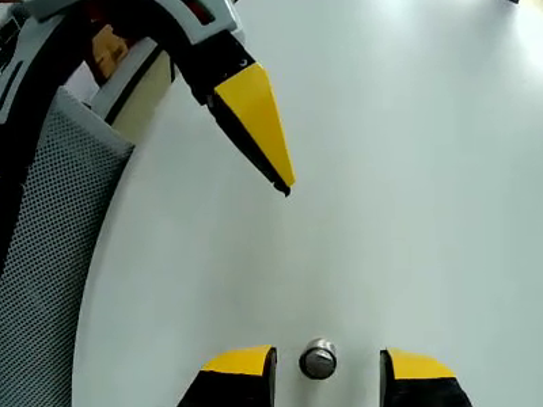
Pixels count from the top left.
Estimate depth: the spot at (302,331).
Options: 16.0 centimetres | 26.7 centimetres
16.0 centimetres

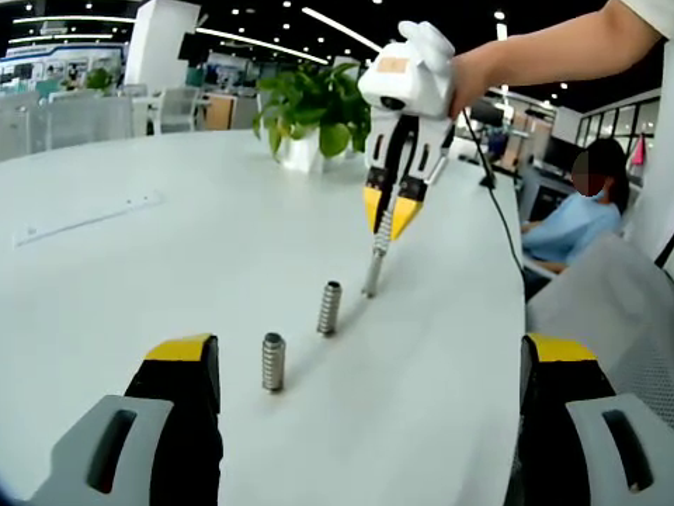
Estimate depth: the spot at (510,248).
Options: 55.1 centimetres | 32.5 centimetres
55.1 centimetres

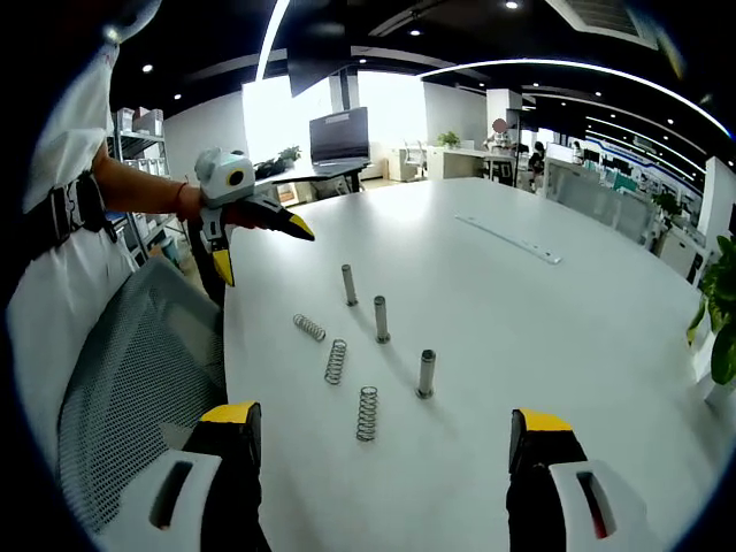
Estimate depth: the spot at (299,413).
Options: 12.2 centimetres | 20.6 centimetres
20.6 centimetres

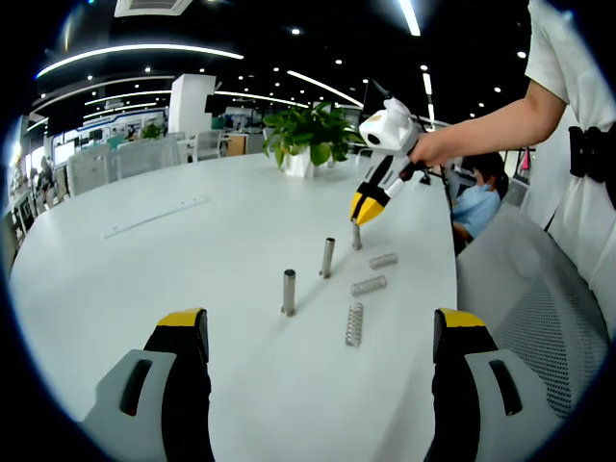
Estimate depth: the spot at (381,98).
Options: 744.7 centimetres | 164.9 centimetres | 350.4 centimetres | 77.6 centimetres
164.9 centimetres

